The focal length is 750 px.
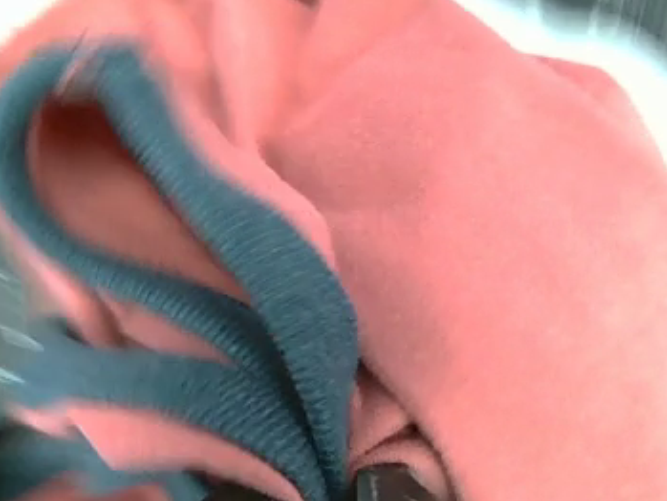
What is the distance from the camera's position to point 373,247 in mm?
123

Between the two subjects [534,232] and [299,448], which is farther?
[534,232]

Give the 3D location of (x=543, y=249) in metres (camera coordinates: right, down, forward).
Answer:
(0.035, 0.000, 0.125)

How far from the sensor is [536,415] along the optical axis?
0.117m

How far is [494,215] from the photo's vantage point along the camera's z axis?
0.417ft

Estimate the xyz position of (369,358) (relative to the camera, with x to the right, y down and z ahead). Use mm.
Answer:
(6, 17, 116)

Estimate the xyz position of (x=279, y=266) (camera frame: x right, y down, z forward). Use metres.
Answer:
(-0.008, 0.002, 0.107)

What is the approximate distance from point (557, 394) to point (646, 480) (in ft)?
0.071

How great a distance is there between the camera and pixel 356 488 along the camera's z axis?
9.9 centimetres

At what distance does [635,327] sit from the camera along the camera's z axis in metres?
0.124

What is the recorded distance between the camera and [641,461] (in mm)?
119

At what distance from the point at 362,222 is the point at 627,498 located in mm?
63

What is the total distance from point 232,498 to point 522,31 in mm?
270

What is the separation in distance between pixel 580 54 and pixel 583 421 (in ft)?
0.749

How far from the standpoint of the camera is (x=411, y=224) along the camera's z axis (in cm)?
12.5

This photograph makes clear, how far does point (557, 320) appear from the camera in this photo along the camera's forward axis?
121 mm

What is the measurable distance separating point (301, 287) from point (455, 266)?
1.15 inches

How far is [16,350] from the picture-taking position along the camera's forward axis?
319mm

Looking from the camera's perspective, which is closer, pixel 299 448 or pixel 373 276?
pixel 299 448
